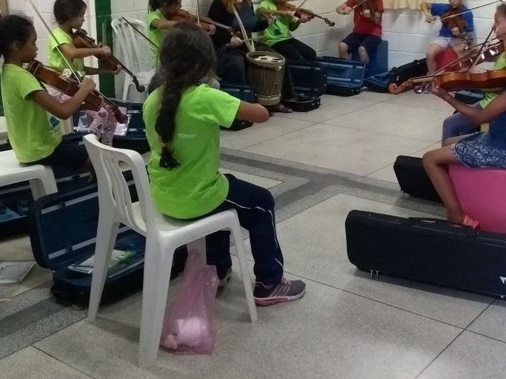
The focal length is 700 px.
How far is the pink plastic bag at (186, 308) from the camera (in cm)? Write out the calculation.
Endpoints: (202, 251), (185, 352)
Real size ~ 33.4 cm
Apparent size = sqrt((202 - 185)**2 + (352 - 251)**2) = 102 px
Depth = focal length * real size / apparent size = 700 * 33.4 / 102 = 229.2 cm
